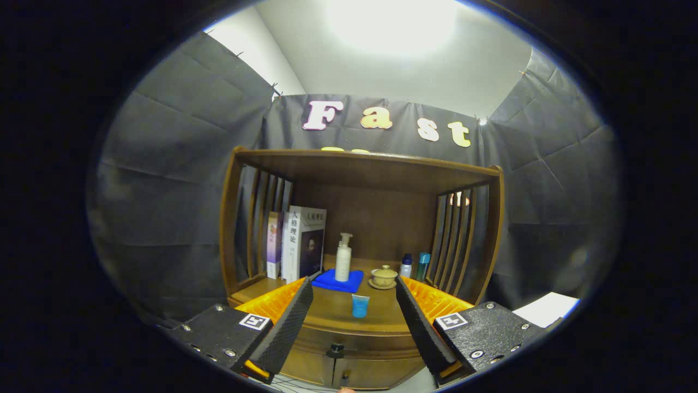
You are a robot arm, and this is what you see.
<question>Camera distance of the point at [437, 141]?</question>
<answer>44.9 inches</answer>
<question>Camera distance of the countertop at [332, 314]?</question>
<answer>12.4 inches</answer>
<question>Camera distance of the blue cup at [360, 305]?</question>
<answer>12.3 inches</answer>
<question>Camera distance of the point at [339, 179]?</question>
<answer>19.0 inches</answer>
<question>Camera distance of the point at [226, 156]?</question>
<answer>30.4 inches</answer>
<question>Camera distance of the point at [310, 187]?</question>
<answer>24.3 inches</answer>
